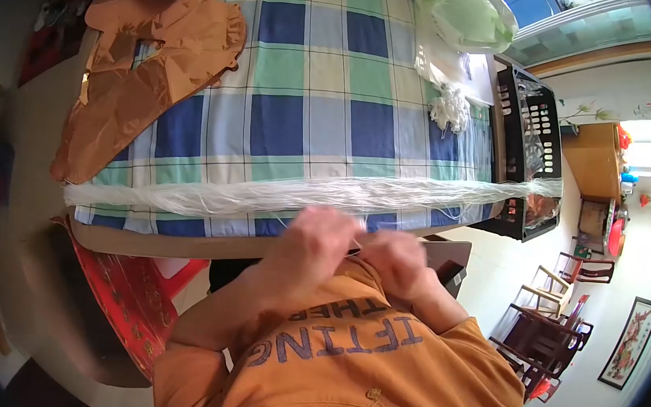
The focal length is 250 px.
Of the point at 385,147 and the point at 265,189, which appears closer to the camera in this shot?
the point at 265,189

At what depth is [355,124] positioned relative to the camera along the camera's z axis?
36.0 cm

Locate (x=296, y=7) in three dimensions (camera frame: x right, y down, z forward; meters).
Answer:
(-0.047, -0.324, 0.308)

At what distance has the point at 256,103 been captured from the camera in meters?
0.316

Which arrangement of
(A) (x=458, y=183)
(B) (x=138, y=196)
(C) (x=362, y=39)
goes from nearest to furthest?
(B) (x=138, y=196), (C) (x=362, y=39), (A) (x=458, y=183)

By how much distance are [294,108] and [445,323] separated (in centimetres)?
40.7

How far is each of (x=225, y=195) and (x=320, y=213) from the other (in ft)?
0.441

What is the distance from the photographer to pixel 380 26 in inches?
13.82

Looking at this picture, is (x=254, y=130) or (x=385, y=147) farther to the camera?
(x=385, y=147)

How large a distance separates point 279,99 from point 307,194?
0.469 feet

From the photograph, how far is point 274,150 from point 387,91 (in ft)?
0.686

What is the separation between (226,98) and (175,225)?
19.2 centimetres

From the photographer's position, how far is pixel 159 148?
0.279 m

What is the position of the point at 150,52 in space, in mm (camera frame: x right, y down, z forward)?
(-272, -230, 252)

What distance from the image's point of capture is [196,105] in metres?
0.289

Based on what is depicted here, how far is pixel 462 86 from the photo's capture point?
1.334ft

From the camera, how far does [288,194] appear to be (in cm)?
33.2

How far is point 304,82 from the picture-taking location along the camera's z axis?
0.330 metres

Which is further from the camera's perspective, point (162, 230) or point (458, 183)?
point (458, 183)

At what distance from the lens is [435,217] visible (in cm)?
41.4

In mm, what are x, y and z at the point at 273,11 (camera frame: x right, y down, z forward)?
(-83, -306, 297)

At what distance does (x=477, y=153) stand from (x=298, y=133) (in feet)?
1.240

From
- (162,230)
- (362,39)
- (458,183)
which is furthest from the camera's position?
(458,183)
